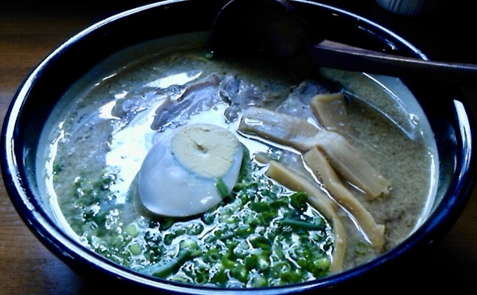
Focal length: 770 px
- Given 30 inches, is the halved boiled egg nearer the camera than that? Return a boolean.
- True
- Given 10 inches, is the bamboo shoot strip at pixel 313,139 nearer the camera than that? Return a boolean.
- False
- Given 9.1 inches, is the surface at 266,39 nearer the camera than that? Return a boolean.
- False
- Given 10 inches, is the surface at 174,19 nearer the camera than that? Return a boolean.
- False
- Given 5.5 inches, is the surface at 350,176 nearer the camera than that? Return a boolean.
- False
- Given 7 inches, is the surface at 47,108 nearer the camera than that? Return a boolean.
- False
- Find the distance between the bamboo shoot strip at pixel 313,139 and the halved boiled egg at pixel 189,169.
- 2.4 inches
